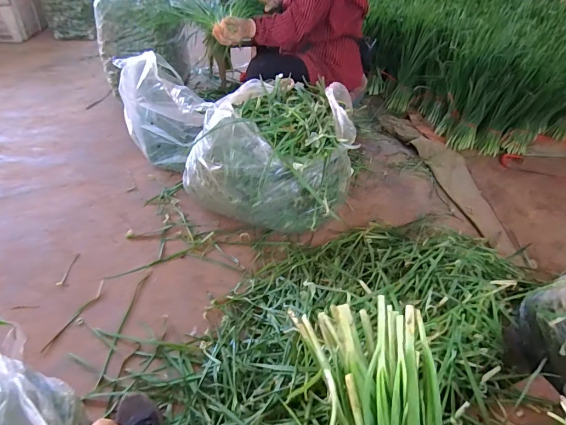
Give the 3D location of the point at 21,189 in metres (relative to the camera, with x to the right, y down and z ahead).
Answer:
(-0.960, -0.083, 1.281)

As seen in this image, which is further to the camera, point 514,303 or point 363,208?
point 363,208

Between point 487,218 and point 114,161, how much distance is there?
4.730 ft

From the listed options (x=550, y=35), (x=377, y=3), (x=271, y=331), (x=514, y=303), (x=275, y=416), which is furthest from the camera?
(x=377, y=3)

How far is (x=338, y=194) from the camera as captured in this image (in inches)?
43.43

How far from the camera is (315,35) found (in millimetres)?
1287

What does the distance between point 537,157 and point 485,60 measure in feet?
1.712

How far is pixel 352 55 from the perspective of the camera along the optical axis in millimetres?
1346

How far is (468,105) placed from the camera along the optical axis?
1.492 metres

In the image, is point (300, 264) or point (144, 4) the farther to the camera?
point (144, 4)

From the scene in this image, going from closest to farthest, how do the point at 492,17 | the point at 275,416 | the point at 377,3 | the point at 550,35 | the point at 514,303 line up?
the point at 275,416, the point at 514,303, the point at 550,35, the point at 492,17, the point at 377,3

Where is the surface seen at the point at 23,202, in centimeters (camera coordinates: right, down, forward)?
(-92.2, -3.4, 124.3)

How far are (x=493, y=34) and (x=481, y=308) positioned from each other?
1246 mm

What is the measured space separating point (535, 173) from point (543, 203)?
0.650 feet

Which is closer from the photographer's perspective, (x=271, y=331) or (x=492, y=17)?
(x=271, y=331)

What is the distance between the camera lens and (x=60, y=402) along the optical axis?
54.4 centimetres

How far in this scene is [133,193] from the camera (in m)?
1.296

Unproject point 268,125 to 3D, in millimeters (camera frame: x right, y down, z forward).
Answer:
(-39, -233, 937)

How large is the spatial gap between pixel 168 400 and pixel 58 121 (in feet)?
4.802

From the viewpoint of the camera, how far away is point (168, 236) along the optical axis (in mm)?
1149

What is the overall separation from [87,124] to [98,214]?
63.8 cm

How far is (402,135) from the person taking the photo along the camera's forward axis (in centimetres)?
162.1

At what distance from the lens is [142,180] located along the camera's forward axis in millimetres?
1332
